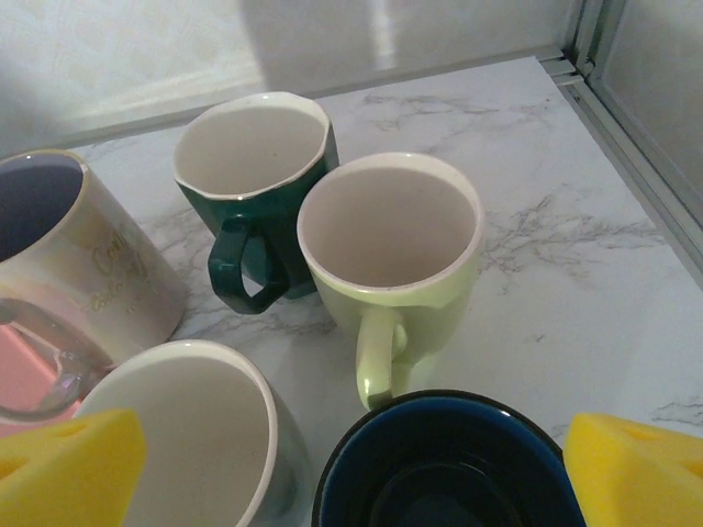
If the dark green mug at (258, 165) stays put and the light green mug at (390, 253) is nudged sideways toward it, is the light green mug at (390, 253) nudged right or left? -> left
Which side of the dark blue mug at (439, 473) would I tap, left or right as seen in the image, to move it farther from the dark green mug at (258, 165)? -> left
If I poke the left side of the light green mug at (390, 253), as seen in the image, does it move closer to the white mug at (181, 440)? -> no
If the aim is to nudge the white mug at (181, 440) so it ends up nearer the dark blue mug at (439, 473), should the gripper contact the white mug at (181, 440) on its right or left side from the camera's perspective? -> left
